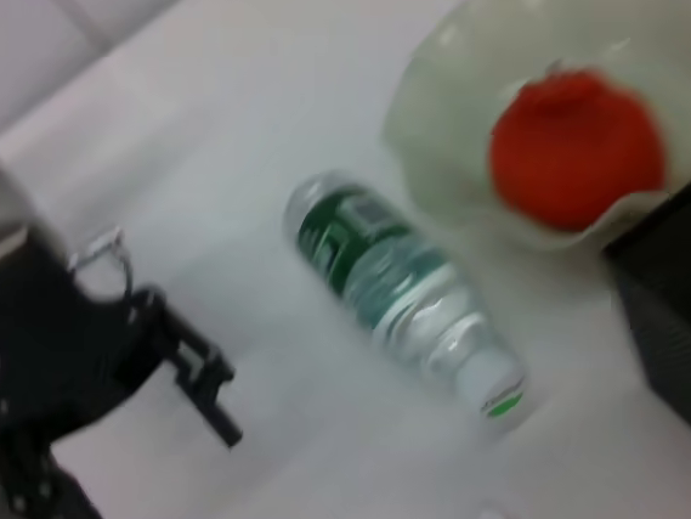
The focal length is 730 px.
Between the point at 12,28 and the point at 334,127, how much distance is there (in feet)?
1.324

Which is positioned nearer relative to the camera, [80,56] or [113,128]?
[113,128]

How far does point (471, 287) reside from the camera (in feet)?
1.197

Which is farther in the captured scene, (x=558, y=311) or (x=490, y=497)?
(x=558, y=311)

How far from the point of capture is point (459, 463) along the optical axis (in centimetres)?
34.8

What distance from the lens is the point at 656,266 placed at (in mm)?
247

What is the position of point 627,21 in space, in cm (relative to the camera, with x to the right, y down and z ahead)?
(17.2, -14.5, 45.1)

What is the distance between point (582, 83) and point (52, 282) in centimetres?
26.4

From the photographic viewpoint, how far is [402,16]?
58.6 cm

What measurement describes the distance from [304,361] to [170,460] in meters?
0.095

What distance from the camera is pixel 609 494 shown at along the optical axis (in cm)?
31.1

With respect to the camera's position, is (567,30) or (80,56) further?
(80,56)

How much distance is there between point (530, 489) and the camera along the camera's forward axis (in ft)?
1.072

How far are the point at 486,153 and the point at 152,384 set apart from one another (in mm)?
249

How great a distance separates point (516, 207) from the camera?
1.238ft

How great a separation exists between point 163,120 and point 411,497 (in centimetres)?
42.6

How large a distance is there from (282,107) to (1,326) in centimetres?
32.7

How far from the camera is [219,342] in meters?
0.464

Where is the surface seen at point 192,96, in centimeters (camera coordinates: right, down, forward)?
(-13.3, -14.2, 65.2)

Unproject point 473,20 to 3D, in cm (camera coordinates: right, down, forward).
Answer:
(7.8, -14.7, 45.5)

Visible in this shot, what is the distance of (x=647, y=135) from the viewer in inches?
14.17

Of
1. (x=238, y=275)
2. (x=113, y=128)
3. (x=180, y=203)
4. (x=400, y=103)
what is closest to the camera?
(x=400, y=103)

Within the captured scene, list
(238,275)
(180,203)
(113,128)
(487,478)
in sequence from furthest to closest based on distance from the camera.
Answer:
(113,128) → (180,203) → (238,275) → (487,478)
